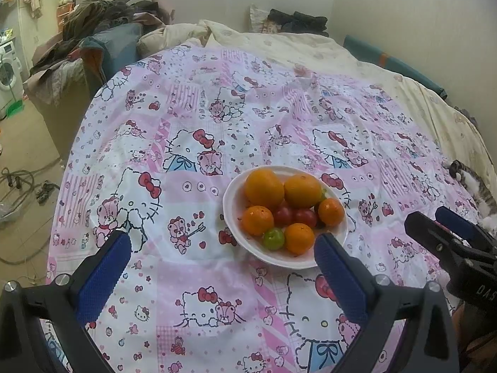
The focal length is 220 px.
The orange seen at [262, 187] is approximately 2 inches in width.
